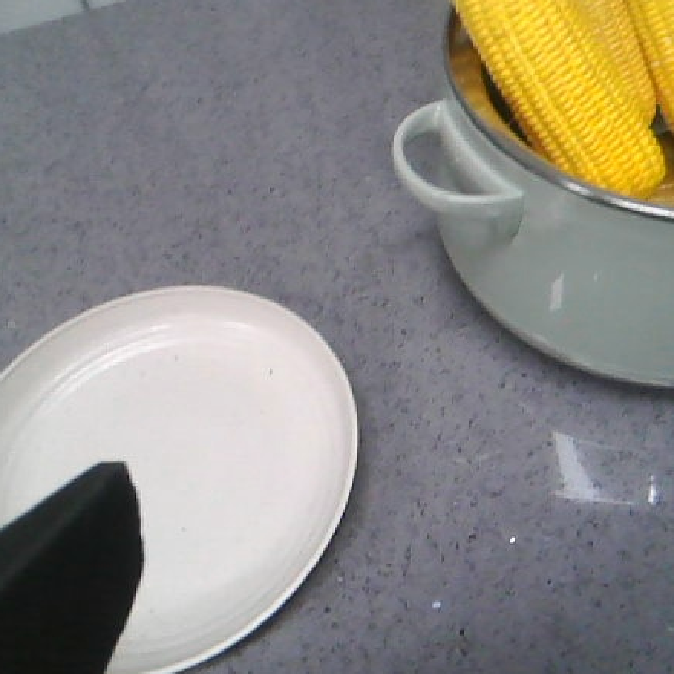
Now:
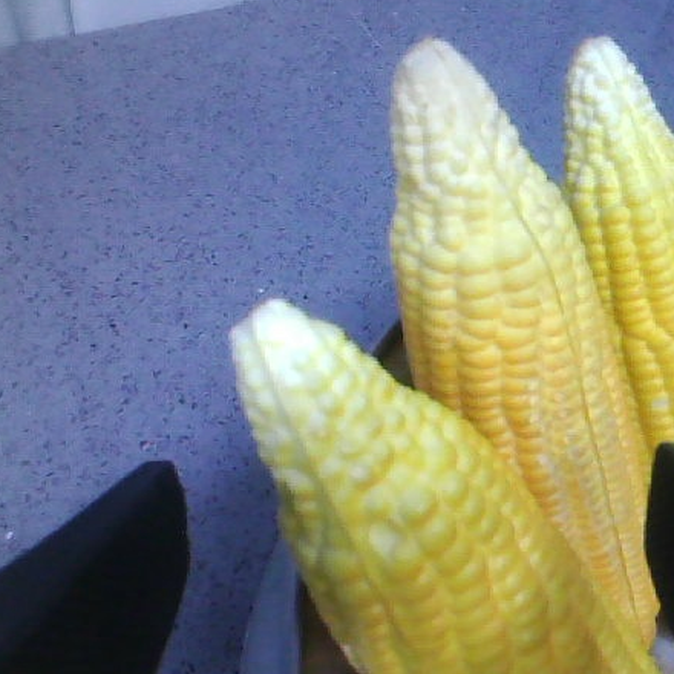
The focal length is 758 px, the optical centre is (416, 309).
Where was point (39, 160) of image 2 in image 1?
[335, 1]
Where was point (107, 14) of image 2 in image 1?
out of view
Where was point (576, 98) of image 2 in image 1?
out of view
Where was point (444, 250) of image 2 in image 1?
out of view
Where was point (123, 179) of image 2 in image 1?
[381, 7]
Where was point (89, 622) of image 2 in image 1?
on the gripper
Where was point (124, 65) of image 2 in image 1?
out of view
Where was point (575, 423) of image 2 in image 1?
out of view
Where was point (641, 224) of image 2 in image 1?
out of view
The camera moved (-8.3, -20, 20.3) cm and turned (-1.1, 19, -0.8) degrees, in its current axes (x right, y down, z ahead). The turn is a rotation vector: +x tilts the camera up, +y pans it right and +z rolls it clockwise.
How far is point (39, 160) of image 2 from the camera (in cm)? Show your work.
Match in image 1: (335, 1)
Lens distortion: small
Without the rotation = (335, 1) rotated by (1.1, -19, 0.8) degrees = (64, -50)
Shift in y = -50 - 160 = -210 px
Pixels from centre = -50 - 309 = -359 px
Depth = (focal length * move down - pixels from centre * move ahead) / shift = (758 * (-20) - (-359) * 20.3) / (-210) = (-15160 - (-7287.7)) / (-210) = -7872.3 / (-210) = 37.5 cm
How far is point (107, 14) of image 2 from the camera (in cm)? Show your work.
Match in image 1: out of view, so can't triangulate
Depth by eye ~ 43.7 cm
